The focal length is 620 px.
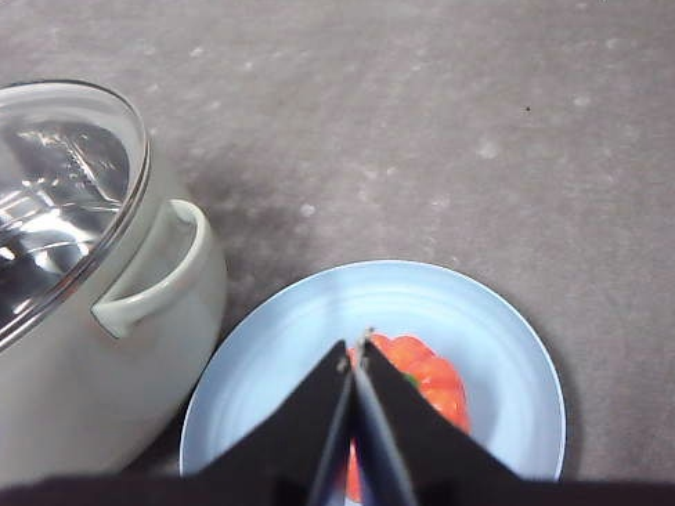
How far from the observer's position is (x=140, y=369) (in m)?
0.318

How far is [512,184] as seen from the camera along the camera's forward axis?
44.1 cm

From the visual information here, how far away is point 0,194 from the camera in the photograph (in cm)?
43.4

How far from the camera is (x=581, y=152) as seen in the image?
1.463ft

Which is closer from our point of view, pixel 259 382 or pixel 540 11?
pixel 259 382

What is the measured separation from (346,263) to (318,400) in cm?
33.0

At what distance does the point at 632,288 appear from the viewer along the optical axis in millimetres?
364

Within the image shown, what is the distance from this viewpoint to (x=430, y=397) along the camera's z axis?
0.291m

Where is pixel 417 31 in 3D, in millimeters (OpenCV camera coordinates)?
(79, -220, 609)

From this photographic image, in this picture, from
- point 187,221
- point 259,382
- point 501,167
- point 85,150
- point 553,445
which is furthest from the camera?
point 501,167

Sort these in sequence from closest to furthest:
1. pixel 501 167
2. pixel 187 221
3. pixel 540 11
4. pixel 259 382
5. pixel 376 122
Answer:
pixel 187 221 < pixel 259 382 < pixel 501 167 < pixel 376 122 < pixel 540 11

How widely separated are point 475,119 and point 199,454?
326 millimetres

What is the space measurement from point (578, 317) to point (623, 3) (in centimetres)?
35.0

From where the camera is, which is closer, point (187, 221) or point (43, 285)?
point (187, 221)

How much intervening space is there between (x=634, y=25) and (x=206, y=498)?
1.927 feet

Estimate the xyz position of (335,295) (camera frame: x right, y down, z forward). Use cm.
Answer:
(-0.1, 2.7, 39.7)

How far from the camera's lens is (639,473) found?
0.982 feet

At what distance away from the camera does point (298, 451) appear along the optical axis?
8.5 centimetres

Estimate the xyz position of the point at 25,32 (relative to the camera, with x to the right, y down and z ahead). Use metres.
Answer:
(-0.407, -0.289, 0.823)

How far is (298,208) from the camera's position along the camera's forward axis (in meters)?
0.478

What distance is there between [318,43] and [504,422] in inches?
17.50

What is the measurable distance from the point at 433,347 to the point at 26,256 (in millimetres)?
292

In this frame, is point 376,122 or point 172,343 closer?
point 172,343
